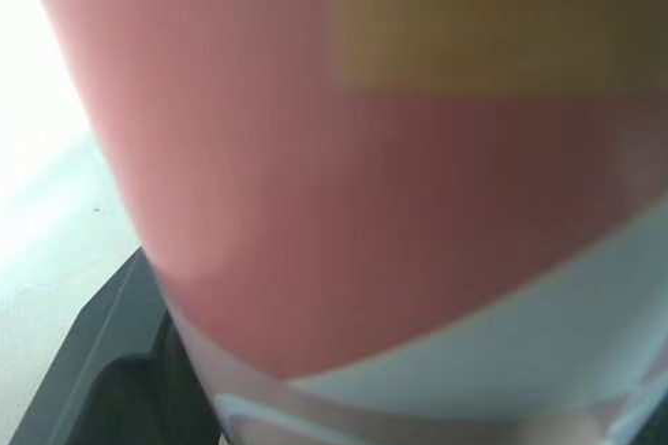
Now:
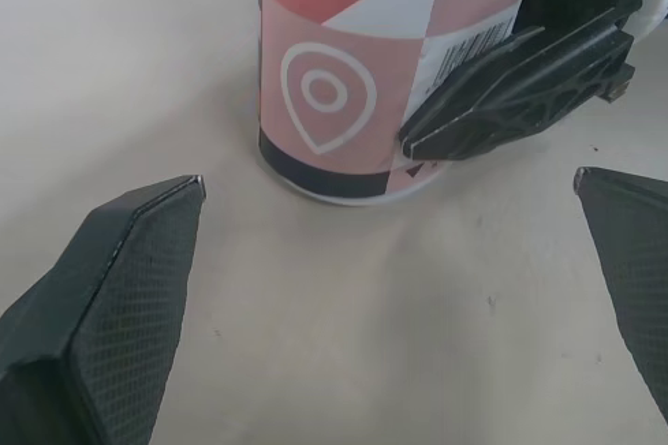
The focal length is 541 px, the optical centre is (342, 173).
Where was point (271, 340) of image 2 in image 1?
out of view
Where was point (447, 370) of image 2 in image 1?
out of view
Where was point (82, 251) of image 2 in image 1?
on the gripper
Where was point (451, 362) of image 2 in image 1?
out of view
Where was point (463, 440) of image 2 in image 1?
out of view
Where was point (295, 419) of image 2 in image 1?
out of view
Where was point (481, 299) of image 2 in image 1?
out of view
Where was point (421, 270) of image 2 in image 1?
out of view
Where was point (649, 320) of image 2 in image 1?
on the gripper
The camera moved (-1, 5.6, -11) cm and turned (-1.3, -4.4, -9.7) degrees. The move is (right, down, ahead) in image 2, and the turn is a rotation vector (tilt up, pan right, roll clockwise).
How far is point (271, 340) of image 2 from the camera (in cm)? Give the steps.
Match in image 1: out of view, so can't triangulate
Depth by eye: about 12.8 cm
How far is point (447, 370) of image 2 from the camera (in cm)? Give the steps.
Match in image 1: out of view, so can't triangulate
Depth by eye: about 12.7 cm
